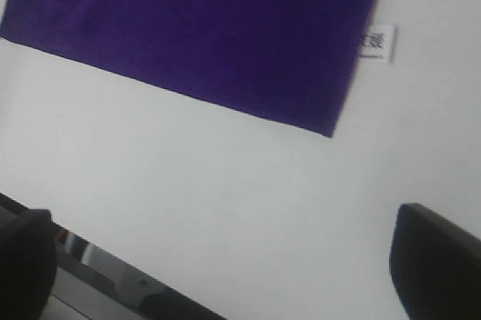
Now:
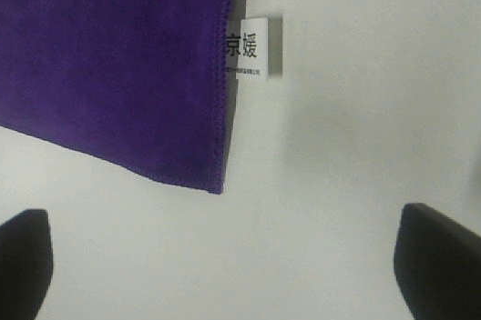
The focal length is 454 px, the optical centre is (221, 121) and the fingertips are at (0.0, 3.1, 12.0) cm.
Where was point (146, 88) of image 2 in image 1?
[286, 60]
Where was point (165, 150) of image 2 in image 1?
[293, 103]
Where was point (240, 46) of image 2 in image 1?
[366, 41]
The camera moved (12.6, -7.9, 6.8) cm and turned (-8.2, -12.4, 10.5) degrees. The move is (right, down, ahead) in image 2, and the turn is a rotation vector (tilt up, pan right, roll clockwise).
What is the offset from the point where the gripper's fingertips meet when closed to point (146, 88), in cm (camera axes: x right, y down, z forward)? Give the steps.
Match in image 1: (286, 60)
Lens distortion: small
Corrected for the turn = (286, 60) rotated by (8.2, 12.4, -10.5) degrees = (375, -35)
Parallax in x = 375 − 146 = 229 px
Pixels from centre = 375 − 221 = 154 px
Depth = (focal length × move right − pixels from centre × move ahead) / parallax = (454 × 12.6 − 154 × 6.8) / 229 = (5720.4 − 1047.2) / 229 = 4673.2 / 229 = 20.4 cm
Right of the camera = (x − centre x) × depth / focal length = (146 − 221) × 20.4 / 454 = -3.4 cm
Down from the camera = (y − centre y) × depth / focal length = (88 − 121) × 20.4 / 454 = -1.5 cm
From the fingertips = (right, down, depth) − fingertips = (-3.4, -1.5, 20.4) − (0.0, 3.1, 12.0) = (-3.4, -4.6, 8.4) cm
Between the fingers? no
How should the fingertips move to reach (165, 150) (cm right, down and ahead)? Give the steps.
Match in image 1: (293, 103)
Lens distortion: small
Corrected for the turn = (293, 103) rotated by (8.2, 12.4, -10.5) degrees = (390, 11)
Parallax in x = 390 − 165 = 225 px
Pixels from centre = 390 − 221 = 169 px
Depth = (focal length × move right − pixels from centre × move ahead) / parallax = (454 × 12.6 − 169 × 6.8) / 225 = (5720.4 − 1149.2) / 225 = 4571.2 / 225 = 20.3 cm
Right of the camera = (x − centre x) × depth / focal length = (165 − 221) × 20.3 / 454 = -2.5 cm
Down from the camera = (y − centre y) × depth / focal length = (150 − 121) × 20.3 / 454 = 1.3 cm
From the fingertips = (right, down, depth) − fingertips = (-2.5, 1.3, 20.3) − (0.0, 3.1, 12.0) = (-2.5, -1.8, 8.3) cm
Between the fingers? no
